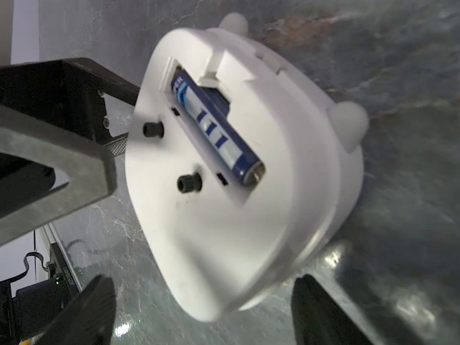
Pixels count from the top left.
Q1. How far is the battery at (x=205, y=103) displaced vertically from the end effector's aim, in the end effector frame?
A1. up: 5.4 centimeters

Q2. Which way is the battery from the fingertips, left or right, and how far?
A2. right: 0.1 centimeters

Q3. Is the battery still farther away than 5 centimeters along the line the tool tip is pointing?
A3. no

